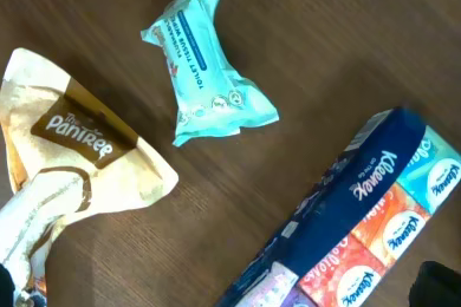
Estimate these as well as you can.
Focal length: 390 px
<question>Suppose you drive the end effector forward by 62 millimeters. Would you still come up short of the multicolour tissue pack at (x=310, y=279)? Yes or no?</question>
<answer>yes</answer>
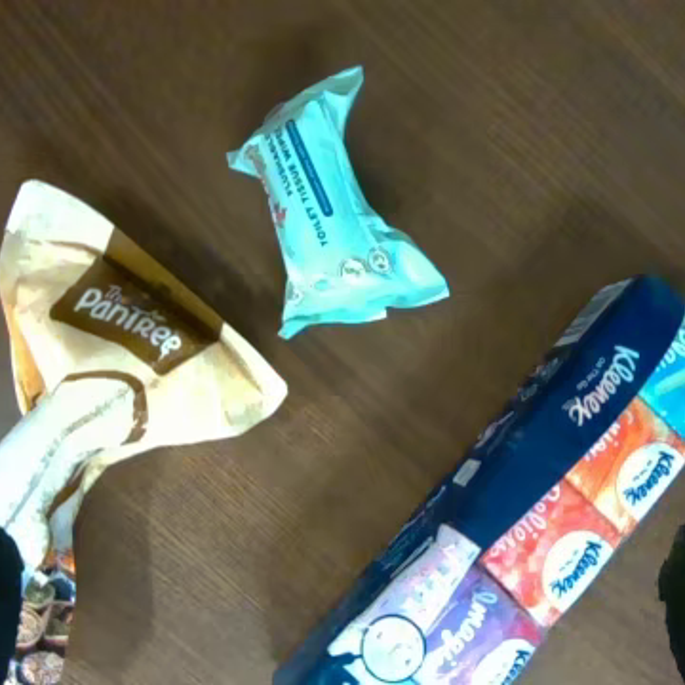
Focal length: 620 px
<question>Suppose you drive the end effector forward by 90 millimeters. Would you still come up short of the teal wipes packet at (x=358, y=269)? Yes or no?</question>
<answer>yes</answer>
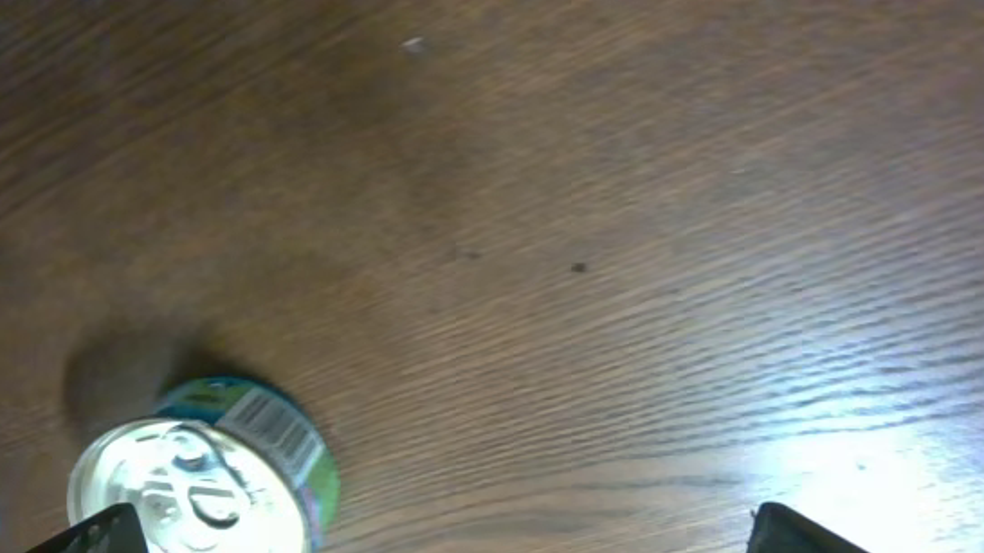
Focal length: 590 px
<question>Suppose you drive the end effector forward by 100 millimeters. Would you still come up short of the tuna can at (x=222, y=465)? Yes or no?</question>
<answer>no</answer>
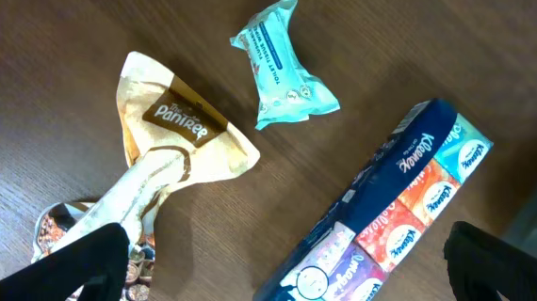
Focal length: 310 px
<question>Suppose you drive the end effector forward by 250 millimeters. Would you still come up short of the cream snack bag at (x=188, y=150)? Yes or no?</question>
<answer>no</answer>
